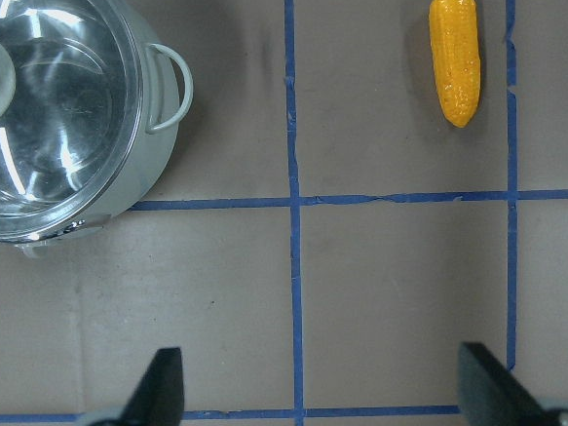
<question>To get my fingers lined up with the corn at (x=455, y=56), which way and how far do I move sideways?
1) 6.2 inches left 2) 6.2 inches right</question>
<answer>2)</answer>
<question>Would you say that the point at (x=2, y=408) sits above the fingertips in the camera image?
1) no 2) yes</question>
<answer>1)</answer>
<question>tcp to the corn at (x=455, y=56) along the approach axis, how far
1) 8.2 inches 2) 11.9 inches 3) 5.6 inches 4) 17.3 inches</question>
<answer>2)</answer>
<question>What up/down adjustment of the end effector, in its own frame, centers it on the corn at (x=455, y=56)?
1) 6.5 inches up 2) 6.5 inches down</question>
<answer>1)</answer>
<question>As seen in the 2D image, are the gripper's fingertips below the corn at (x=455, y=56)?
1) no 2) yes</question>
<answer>2)</answer>
